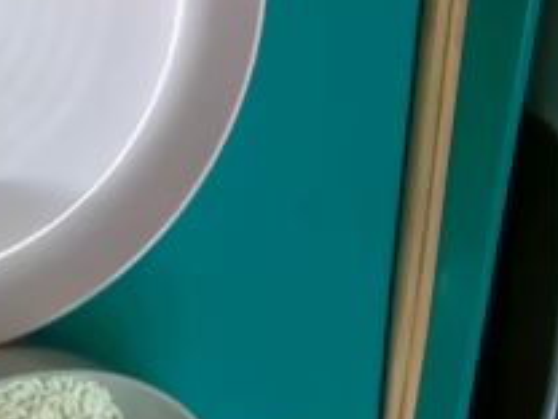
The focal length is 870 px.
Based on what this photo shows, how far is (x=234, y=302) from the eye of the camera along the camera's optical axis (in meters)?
0.286

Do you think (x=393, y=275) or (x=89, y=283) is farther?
(x=393, y=275)

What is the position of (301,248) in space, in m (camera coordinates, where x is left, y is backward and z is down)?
(-0.006, -0.295, 0.012)

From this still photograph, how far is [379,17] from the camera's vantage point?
0.284 m

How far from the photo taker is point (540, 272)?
0.330 meters

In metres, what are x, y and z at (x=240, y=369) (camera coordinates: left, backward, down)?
(0.014, -0.296, 0.052)

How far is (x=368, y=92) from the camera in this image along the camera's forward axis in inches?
11.46

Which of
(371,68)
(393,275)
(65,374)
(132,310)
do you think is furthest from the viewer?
(393,275)

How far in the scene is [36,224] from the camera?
9.23 inches

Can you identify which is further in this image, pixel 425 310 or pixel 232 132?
pixel 425 310

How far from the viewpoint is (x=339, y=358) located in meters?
0.320

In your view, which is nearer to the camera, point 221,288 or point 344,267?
point 221,288

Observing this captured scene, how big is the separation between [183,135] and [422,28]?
97 mm

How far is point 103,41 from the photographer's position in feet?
0.752

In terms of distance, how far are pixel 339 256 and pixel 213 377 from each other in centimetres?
5.8

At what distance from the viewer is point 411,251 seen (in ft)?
1.034

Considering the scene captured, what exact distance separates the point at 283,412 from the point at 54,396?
0.093 meters

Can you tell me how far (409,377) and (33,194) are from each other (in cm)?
16.3

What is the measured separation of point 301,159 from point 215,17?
0.065 metres

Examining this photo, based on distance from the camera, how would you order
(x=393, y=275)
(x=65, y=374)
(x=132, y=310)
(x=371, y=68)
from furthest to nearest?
1. (x=393, y=275)
2. (x=371, y=68)
3. (x=132, y=310)
4. (x=65, y=374)

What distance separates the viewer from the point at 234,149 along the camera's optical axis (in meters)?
0.269

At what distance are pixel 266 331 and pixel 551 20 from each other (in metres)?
0.135

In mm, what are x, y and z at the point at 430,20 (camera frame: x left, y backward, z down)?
(-46, -293, -60)
